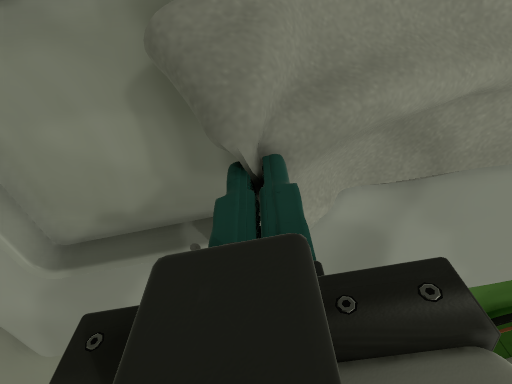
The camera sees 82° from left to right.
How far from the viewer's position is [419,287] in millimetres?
64

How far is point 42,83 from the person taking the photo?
0.231m

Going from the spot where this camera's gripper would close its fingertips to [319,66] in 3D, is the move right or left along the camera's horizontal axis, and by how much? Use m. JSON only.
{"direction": "right", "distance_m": 0.036}

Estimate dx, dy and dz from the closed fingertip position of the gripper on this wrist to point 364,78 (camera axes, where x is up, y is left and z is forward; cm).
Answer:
(6.2, -6.3, 2.0)

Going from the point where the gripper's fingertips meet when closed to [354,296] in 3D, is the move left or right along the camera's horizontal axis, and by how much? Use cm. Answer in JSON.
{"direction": "right", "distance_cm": 2.0}

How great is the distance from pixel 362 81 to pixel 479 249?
0.992 ft

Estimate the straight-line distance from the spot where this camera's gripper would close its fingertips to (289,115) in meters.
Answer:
0.038

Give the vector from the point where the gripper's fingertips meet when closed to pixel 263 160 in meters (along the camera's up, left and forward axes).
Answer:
(0.009, -0.001, -0.013)

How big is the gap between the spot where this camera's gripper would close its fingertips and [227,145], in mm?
31

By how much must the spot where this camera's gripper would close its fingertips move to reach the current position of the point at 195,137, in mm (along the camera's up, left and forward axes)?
(41, 56, 101)

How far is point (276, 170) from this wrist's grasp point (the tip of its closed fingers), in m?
0.025

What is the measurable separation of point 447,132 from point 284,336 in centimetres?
27.6

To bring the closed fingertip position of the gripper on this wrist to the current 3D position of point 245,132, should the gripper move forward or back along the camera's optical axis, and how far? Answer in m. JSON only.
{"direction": "back", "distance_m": 0.024}

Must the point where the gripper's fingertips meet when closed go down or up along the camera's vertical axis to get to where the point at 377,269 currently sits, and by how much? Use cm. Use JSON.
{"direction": "down", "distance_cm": 2.5}

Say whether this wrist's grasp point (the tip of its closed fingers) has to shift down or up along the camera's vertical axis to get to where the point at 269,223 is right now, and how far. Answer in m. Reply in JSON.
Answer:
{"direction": "down", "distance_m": 0.018}

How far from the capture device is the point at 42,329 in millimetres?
440

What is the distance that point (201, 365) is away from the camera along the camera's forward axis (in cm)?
3.9

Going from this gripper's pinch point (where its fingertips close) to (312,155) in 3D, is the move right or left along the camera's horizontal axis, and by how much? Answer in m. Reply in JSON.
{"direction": "right", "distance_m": 0.032}

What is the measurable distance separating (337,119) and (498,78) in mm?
141

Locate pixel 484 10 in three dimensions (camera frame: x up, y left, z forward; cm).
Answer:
(12.5, -15.7, 20.2)
